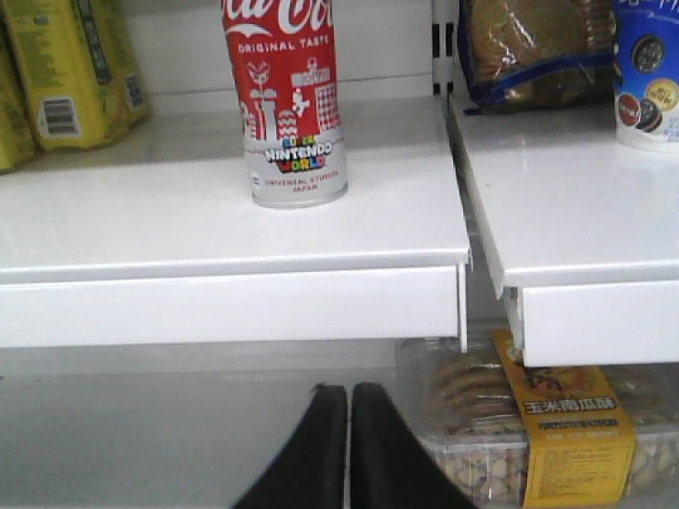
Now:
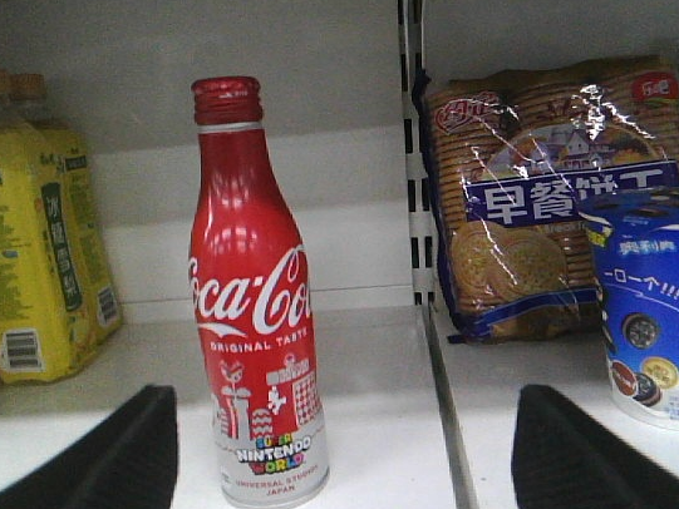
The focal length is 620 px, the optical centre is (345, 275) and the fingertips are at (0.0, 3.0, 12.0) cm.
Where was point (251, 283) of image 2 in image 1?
out of view
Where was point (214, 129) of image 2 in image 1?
out of view
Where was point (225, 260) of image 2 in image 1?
out of view
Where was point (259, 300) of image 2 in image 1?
out of view
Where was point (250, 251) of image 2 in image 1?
out of view
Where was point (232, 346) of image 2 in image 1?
[259, 46]
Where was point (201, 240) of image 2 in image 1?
out of view
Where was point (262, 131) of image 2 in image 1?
out of view
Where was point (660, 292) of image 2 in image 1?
[670, 9]
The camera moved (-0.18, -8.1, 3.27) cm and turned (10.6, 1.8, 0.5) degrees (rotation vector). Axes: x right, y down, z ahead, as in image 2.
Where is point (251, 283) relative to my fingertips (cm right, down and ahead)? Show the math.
Same point in image 1: out of view, so can't triangulate
Depth by eye ≈ 25.4 cm
Right of the camera = (x − centre x) × depth ÷ focal length = (251 − 345) × 25.4 ÷ 620 = -3.9 cm
Down from the camera = (y − centre y) × depth ÷ focal length = (283 − 275) × 25.4 ÷ 620 = 0.3 cm
From the fingertips = (right, down, depth) − fingertips = (-3.9, 0.3, 25.4) − (0.0, 3.0, 12.0) = (-3.9, -2.7, 13.4) cm
If I closed now, would that point be between the fingertips? no
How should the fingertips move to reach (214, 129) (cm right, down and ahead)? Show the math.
Same point in image 1: out of view, so can't triangulate
Depth by eye ≈ 24.5 cm
Right of the camera = (x − centre x) × depth ÷ focal length = (214 − 345) × 24.5 ÷ 620 = -5.2 cm
Down from the camera = (y − centre y) × depth ÷ focal length = (129 − 275) × 24.5 ÷ 620 = -5.8 cm
From the fingertips = (right, down, depth) − fingertips = (-5.2, -5.8, 24.5) − (0.0, 3.0, 12.0) = (-5.2, -8.8, 12.5) cm
If I closed now, would that point be between the fingertips? no
